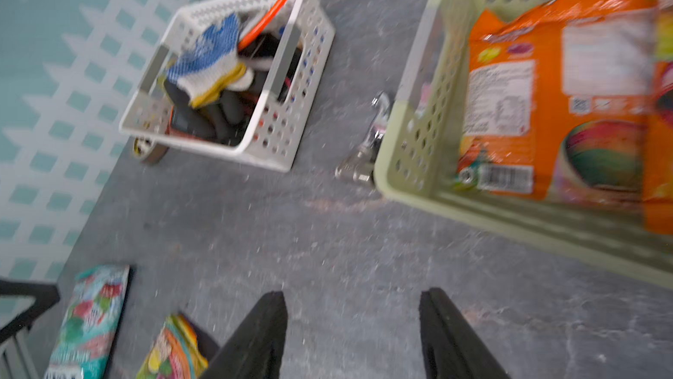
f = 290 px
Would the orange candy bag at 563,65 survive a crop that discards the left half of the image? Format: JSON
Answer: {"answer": "yes"}
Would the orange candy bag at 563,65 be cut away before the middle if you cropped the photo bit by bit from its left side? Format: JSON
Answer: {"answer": "no"}
